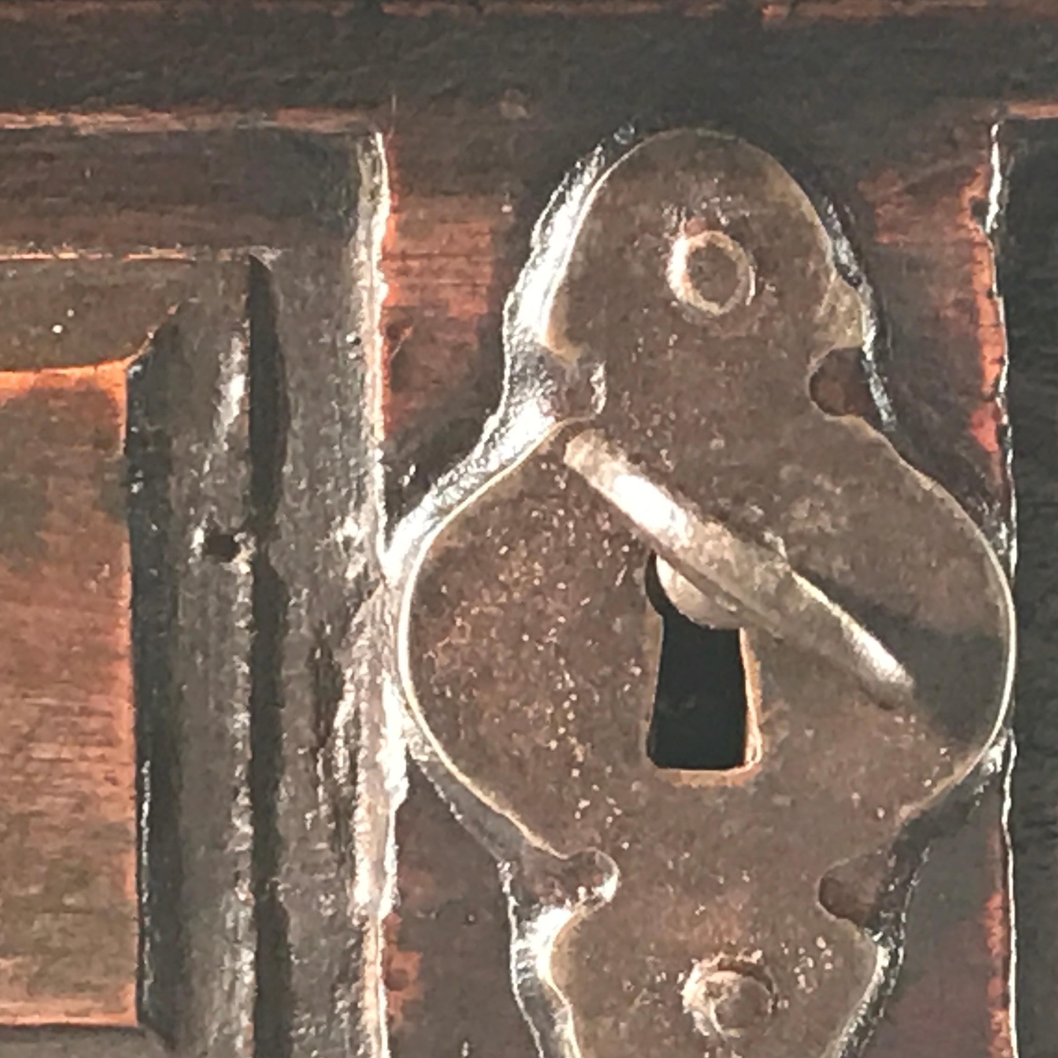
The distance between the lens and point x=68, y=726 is 192 mm.
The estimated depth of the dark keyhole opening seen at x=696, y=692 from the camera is 193 mm.
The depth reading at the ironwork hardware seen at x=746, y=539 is 186 mm.
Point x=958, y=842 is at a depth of 196 mm.
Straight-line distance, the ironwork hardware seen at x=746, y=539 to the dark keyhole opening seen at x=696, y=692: 14 mm.
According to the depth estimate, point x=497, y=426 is 192 mm from the camera.
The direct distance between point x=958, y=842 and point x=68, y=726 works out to 67 mm.
